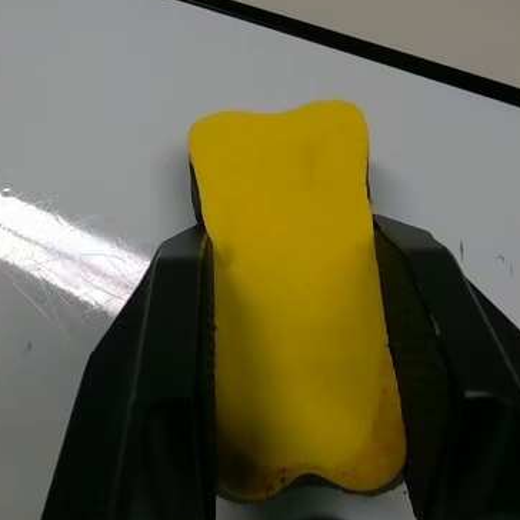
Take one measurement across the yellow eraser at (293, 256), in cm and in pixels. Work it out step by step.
Real span ≈ 6.1 cm
Endpoints: (281, 112), (313, 475)
Span in the image = sqrt((313 - 281)^2 + (475 - 112)^2) = 364 px
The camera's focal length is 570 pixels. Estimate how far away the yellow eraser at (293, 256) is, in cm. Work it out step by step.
Depth = focal length * real span / span in the image = 570 * 6.1 / 364 = 9.6 cm
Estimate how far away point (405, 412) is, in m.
0.081
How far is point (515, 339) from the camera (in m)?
0.069
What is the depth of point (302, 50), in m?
0.139
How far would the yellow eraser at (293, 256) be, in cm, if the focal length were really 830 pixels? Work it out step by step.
Depth = focal length * real span / span in the image = 830 * 6.1 / 364 = 13.9 cm
